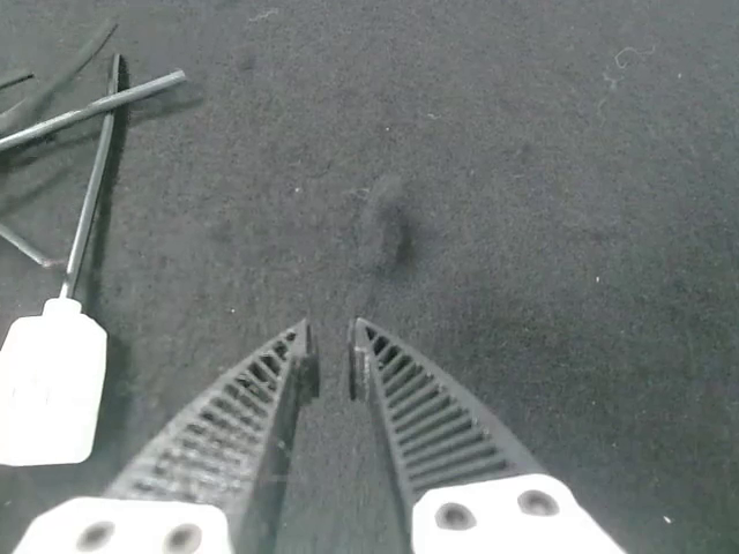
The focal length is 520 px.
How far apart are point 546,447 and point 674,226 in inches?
3.88

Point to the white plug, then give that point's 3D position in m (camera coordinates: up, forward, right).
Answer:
[46,387], at (-0.040, 0.179, -0.107)

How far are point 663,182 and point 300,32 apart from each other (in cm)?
17.3

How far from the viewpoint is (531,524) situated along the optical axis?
7.5cm

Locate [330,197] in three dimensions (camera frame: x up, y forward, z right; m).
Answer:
(0.030, 0.216, -0.013)

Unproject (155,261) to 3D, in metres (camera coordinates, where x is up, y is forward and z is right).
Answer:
(0.003, 0.210, -0.083)

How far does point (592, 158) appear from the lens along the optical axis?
214mm

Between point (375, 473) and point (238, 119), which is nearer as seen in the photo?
point (375, 473)

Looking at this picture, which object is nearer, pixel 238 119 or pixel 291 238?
pixel 291 238

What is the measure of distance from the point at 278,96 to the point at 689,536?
0.742 ft

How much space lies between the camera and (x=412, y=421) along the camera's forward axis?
0.10 m

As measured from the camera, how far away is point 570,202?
208mm

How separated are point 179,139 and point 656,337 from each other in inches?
8.14

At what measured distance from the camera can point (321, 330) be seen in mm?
195

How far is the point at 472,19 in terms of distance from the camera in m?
0.24

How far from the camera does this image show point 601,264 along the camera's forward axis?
0.20 metres

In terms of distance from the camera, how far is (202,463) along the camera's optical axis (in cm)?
8.9

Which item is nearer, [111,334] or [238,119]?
[111,334]
